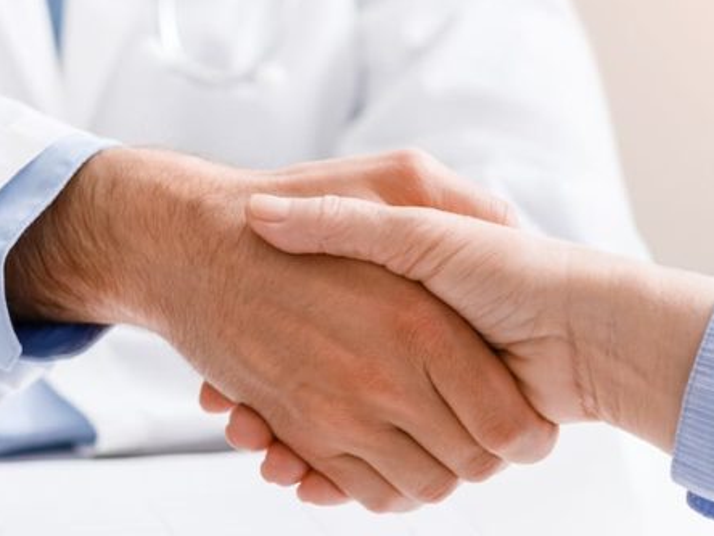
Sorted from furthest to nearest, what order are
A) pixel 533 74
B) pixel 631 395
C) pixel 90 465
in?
pixel 533 74 → pixel 90 465 → pixel 631 395

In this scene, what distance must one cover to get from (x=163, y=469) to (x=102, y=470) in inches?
1.3

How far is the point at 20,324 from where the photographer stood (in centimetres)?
88

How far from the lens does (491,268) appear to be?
810 mm

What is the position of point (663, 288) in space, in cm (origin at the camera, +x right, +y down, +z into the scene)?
(14, 1, 76)

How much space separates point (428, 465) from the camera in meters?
0.85

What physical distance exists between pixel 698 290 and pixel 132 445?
390 mm

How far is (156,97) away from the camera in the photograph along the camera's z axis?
4.36ft

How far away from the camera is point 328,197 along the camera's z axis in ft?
2.78

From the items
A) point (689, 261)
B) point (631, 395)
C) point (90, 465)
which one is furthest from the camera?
point (689, 261)

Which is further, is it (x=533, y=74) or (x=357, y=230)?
(x=533, y=74)

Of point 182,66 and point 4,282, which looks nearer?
point 4,282

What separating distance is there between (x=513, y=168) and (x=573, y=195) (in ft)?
0.18

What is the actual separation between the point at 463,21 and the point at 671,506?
0.54 m

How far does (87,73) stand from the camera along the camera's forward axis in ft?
4.32

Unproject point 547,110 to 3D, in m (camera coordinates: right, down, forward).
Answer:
(0.14, -0.12, 1.28)

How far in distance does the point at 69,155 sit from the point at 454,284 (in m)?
0.20

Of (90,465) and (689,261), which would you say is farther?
(689,261)

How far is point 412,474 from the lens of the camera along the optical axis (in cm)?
85

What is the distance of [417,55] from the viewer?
1366mm

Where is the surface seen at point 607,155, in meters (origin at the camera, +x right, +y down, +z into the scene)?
(0.19, -0.09, 1.29)

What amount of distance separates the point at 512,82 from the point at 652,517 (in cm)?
48

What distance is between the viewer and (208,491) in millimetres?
924
